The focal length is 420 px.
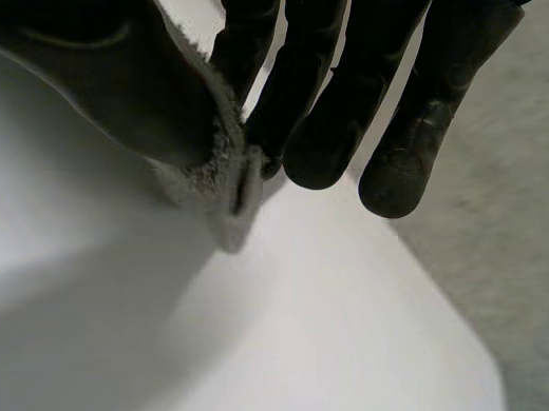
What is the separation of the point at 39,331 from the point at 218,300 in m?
0.117

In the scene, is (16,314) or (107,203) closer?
(16,314)

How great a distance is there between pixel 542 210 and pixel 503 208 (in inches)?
1.87

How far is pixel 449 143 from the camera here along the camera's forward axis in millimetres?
620

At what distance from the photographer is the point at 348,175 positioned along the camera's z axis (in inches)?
26.60

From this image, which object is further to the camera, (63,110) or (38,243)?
(63,110)

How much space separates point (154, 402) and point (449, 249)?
0.558 meters

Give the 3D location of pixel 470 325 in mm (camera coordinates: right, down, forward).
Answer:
(307, 189, 657)

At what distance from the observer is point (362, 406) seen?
31.9 cm

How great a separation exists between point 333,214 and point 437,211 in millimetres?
217

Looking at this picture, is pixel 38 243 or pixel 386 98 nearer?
pixel 38 243

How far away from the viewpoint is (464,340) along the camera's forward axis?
594 millimetres

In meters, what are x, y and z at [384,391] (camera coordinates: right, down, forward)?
(0.095, 0.160, 0.355)

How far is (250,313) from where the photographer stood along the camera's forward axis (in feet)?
0.958

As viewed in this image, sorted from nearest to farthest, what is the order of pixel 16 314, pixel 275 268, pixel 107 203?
1. pixel 16 314
2. pixel 107 203
3. pixel 275 268

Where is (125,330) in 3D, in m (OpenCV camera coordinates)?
(-0.078, 0.065, 0.212)

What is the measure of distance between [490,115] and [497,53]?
8.2 centimetres

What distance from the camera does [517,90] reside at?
0.572 m

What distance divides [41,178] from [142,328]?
0.339 ft

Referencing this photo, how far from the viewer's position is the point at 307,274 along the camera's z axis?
38.1 centimetres

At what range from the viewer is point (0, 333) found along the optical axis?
0.168 meters

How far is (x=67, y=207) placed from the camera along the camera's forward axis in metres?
0.234

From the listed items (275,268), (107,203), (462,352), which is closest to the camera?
(107,203)
